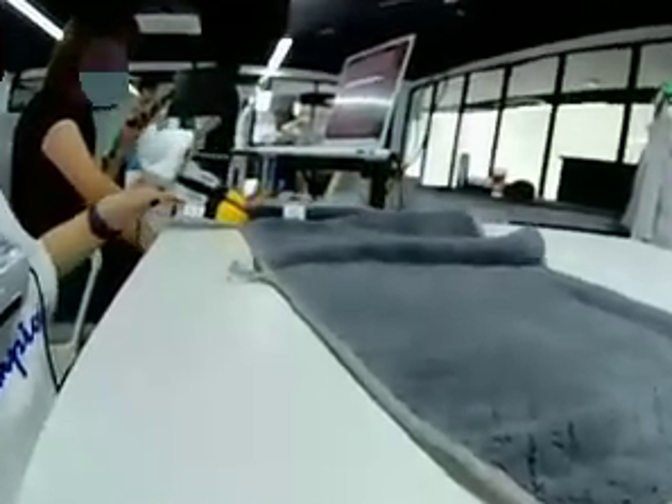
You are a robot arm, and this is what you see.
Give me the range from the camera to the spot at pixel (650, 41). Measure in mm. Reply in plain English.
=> The spot at pixel (650, 41) is at a depth of 3314 mm.
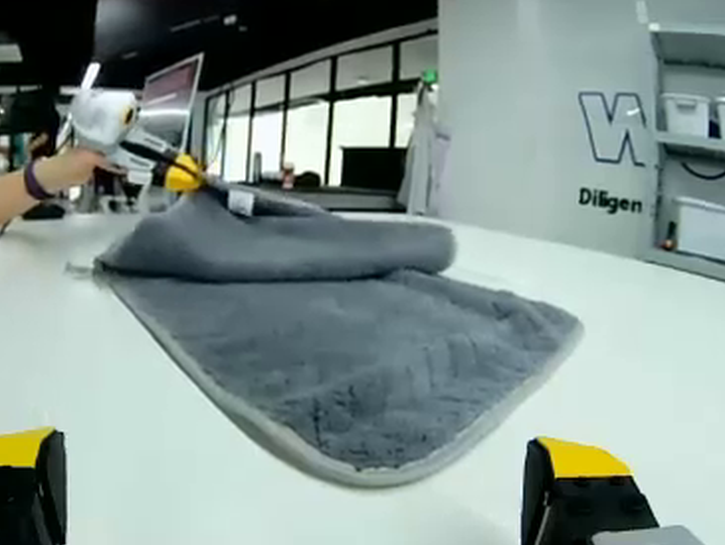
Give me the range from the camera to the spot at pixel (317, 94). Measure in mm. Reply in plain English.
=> The spot at pixel (317, 94) is at a depth of 4898 mm.
